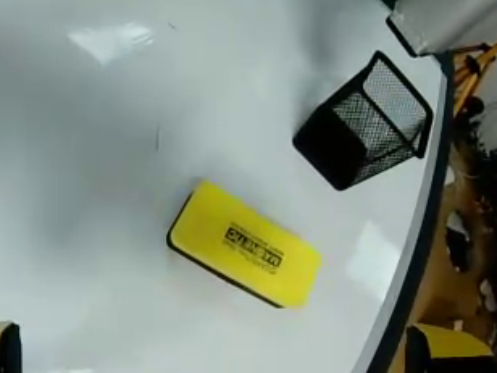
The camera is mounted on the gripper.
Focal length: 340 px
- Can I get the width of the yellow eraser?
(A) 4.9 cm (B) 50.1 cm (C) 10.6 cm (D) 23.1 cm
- (A) 4.9 cm
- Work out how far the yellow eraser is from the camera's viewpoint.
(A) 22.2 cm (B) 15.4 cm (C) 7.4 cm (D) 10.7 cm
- (A) 22.2 cm
